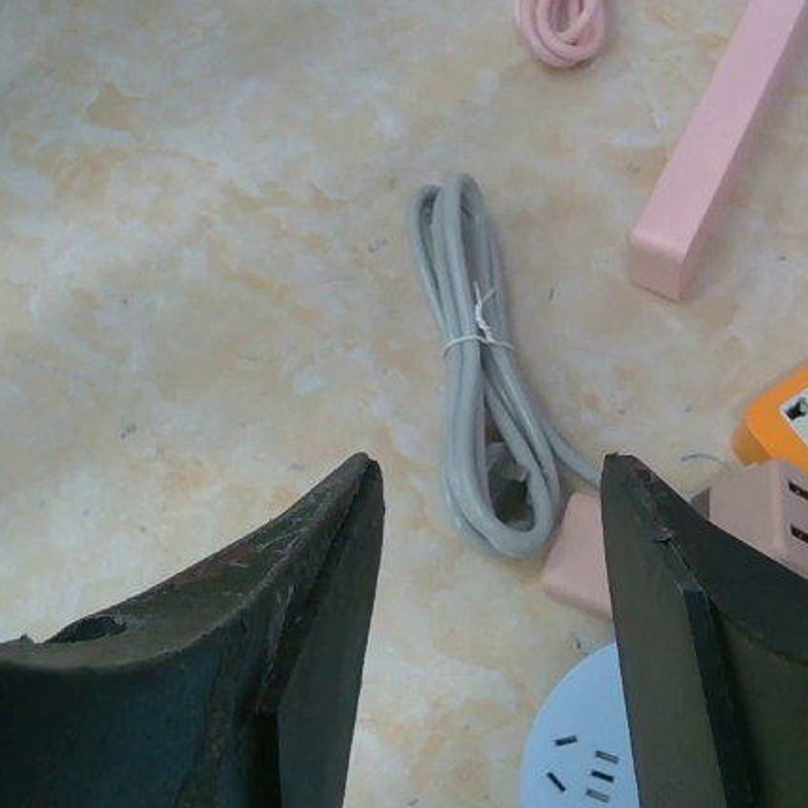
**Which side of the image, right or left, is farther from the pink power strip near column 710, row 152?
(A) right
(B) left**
(B) left

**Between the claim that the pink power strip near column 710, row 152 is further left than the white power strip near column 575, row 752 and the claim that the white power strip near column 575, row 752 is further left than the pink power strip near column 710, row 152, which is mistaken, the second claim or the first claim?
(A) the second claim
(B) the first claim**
(B) the first claim

